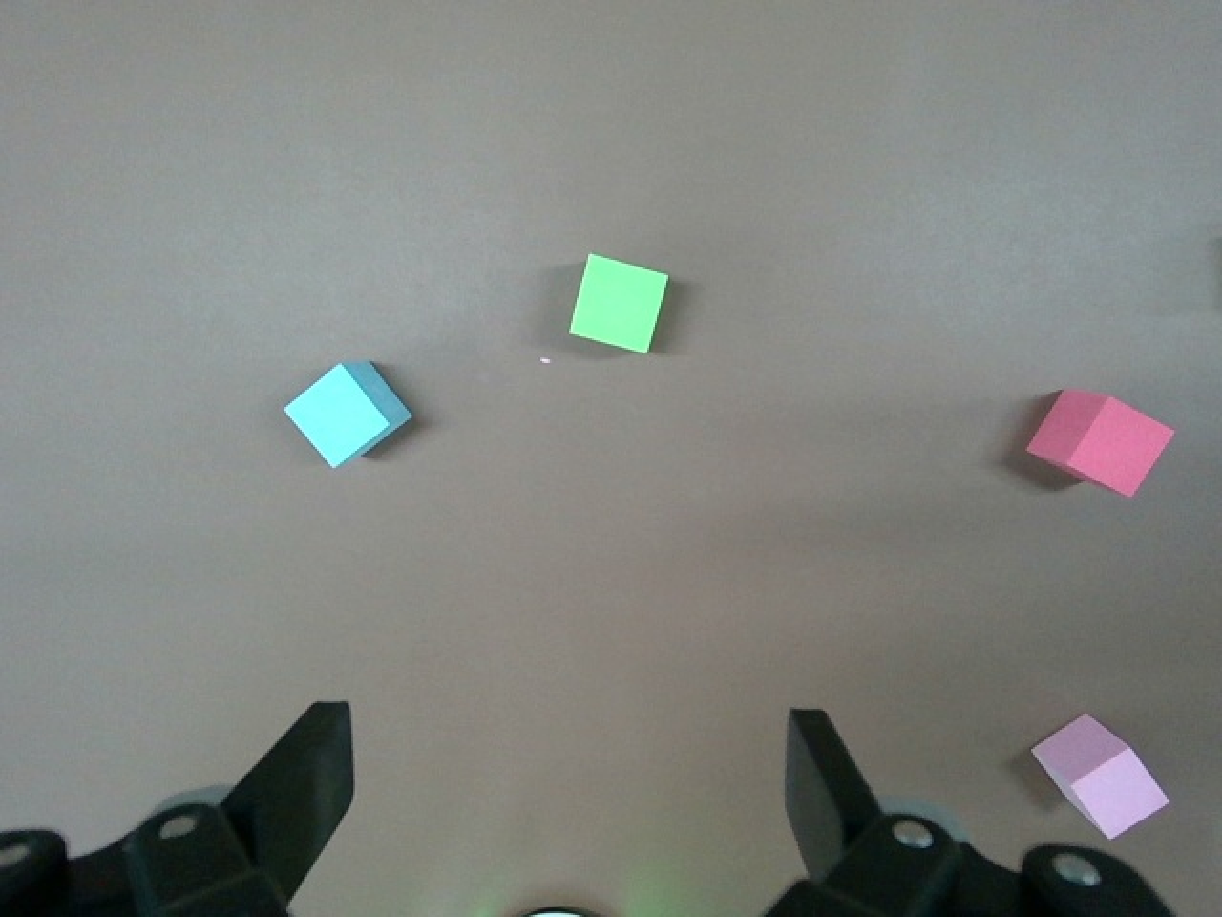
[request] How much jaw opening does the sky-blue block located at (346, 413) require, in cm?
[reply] About 7.9 centimetres
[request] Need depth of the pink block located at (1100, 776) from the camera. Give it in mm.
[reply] About 611 millimetres
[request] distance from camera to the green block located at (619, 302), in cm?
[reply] About 55.1 centimetres
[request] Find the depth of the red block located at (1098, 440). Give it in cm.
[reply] About 56.4 centimetres
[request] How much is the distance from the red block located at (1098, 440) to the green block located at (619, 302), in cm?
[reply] About 38.2 centimetres
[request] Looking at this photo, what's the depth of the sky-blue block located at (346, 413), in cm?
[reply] About 56.1 centimetres
